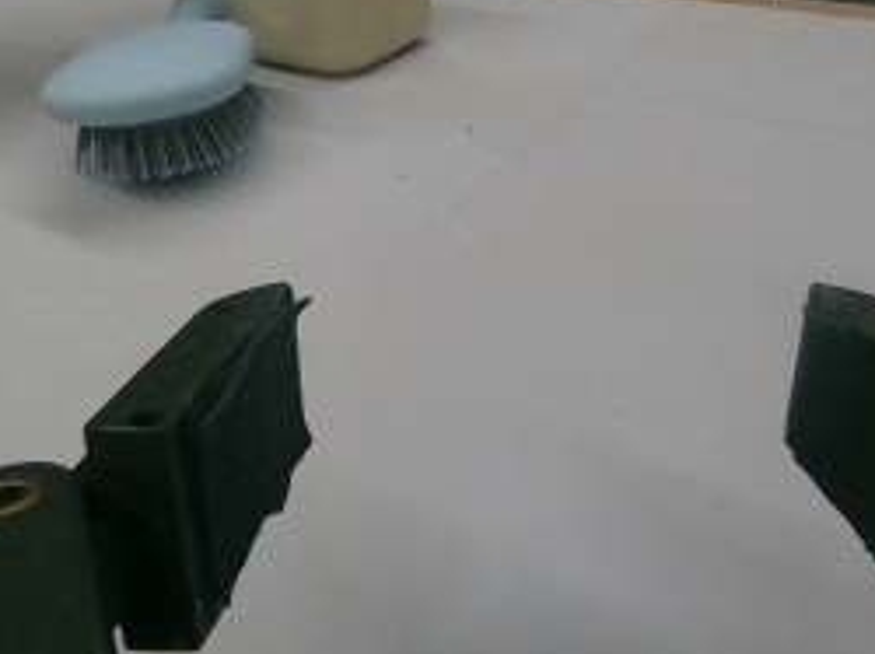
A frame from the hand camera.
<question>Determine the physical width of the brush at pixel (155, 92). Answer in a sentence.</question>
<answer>The brush at pixel (155, 92) is approximately 72 mm in width.</answer>
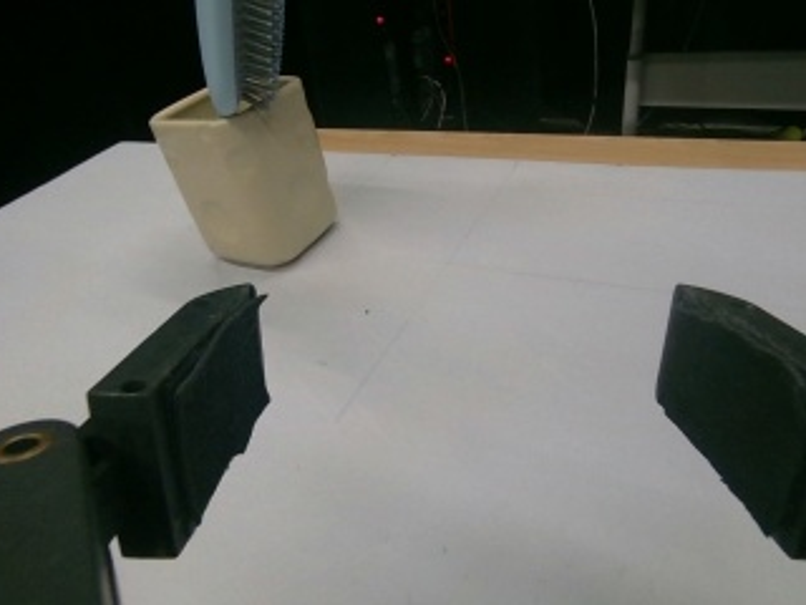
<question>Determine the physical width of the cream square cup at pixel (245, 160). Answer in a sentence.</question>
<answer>The cream square cup at pixel (245, 160) is approximately 95 mm in width.</answer>
